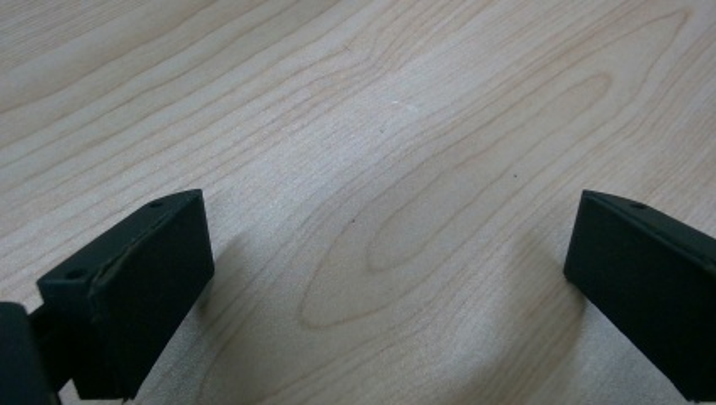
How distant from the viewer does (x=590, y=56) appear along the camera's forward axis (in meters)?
0.156

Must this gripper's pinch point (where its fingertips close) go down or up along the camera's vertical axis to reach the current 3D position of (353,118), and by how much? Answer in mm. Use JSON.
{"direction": "up", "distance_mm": 35}

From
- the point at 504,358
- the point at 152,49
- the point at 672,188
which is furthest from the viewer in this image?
the point at 152,49

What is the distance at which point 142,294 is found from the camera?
0.224ft

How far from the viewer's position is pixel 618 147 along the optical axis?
137mm

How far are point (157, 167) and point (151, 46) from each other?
63 mm

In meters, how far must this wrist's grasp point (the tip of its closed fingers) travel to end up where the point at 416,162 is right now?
0.031

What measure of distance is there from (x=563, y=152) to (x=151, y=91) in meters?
0.164

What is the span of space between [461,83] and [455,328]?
0.096 meters

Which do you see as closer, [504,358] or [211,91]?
[504,358]

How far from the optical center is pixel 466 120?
14.2 centimetres

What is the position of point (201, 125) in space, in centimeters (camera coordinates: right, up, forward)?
(-6.1, 3.0, 14.2)

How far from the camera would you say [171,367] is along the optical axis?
10.7 cm

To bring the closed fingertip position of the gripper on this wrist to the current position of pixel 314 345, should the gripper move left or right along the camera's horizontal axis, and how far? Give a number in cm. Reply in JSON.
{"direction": "left", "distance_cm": 2.3}

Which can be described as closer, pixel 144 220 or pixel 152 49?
pixel 144 220

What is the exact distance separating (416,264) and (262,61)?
10.6cm

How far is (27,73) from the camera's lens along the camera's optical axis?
15.3cm

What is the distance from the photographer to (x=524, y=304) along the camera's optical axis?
0.114 m

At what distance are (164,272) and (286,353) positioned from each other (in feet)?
0.161

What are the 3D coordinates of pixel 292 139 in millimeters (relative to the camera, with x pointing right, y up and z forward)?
(-25, 24, 139)

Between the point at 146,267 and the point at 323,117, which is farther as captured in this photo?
the point at 323,117

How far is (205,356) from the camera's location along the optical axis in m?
0.108

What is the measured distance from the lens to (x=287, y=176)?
13.3cm

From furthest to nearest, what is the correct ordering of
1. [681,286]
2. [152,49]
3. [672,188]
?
[152,49]
[672,188]
[681,286]

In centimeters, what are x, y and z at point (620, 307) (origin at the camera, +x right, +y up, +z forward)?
(5.8, -2.3, 8.0)

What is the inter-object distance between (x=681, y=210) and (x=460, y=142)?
0.079 metres

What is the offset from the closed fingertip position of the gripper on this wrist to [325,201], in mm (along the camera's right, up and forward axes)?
(-21, 2, 17)
